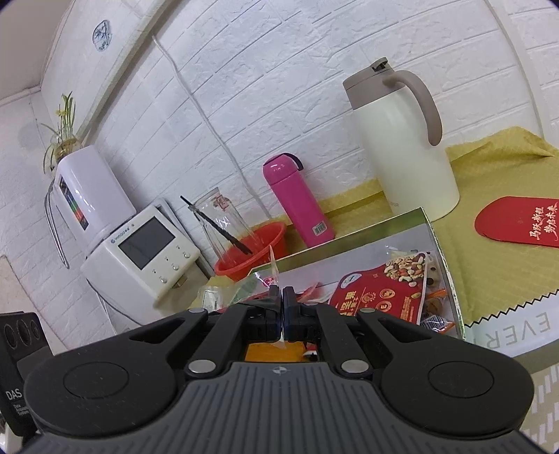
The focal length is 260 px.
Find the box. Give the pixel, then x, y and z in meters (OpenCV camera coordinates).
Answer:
[444, 258], at (0.141, 0.027, 0.193)

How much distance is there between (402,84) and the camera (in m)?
0.315

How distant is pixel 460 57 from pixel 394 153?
255 mm

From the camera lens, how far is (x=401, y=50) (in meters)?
0.353

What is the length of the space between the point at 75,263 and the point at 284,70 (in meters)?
1.064

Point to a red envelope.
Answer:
(521, 222)

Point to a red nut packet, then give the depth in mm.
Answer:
(384, 290), 226 mm

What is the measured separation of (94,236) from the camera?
2.067 feet

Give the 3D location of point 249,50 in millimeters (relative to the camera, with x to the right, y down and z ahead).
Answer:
(-66, -368, 448)

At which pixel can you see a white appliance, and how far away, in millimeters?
(147, 244), 668 millimeters

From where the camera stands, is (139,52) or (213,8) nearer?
(213,8)

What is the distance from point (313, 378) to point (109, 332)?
1.176 metres

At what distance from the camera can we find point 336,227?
54.0 cm

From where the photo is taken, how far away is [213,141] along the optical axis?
23.33 inches

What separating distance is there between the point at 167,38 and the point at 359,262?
0.665 metres

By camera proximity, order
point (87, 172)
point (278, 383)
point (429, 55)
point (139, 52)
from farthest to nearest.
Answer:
1. point (87, 172)
2. point (139, 52)
3. point (429, 55)
4. point (278, 383)

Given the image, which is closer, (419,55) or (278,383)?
(278,383)

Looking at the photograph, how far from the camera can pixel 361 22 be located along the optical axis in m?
0.349

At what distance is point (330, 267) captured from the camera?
36.8 cm

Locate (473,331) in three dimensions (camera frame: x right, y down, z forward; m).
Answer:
(0.178, 0.096, 0.177)

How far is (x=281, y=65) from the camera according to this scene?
447mm
